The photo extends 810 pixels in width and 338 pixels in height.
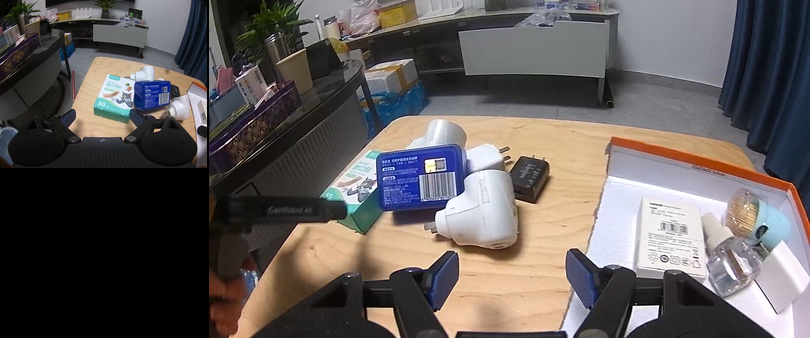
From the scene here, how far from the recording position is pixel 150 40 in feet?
4.272

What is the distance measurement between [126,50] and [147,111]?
127.5 centimetres

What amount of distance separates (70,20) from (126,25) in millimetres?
698

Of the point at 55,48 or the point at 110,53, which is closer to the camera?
the point at 55,48

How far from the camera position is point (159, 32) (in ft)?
3.770

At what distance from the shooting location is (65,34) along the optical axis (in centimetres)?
97.2

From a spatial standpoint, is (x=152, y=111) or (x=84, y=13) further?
(x=84, y=13)

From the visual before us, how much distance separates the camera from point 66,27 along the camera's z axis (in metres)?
1.005

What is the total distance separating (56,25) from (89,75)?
1.232 metres

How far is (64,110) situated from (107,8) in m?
1.205

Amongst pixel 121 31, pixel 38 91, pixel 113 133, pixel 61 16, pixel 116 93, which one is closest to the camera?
pixel 113 133

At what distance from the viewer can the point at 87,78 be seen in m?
0.262

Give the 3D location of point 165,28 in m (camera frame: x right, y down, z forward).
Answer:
(0.985, -0.957, 1.071)

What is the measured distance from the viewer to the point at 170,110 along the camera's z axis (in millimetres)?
162

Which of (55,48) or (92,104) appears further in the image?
(55,48)

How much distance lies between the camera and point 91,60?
41.09 inches

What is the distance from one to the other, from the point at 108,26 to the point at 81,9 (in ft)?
2.125

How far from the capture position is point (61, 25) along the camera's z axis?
38.54 inches

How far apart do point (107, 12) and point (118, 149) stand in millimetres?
1323

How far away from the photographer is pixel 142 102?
0.171m

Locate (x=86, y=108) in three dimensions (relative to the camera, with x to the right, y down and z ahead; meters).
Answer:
(-0.036, 0.040, 0.197)

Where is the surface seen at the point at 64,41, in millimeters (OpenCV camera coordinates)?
(-191, -233, 402)

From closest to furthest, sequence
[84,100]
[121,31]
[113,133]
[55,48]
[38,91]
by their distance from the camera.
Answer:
[113,133], [84,100], [55,48], [38,91], [121,31]
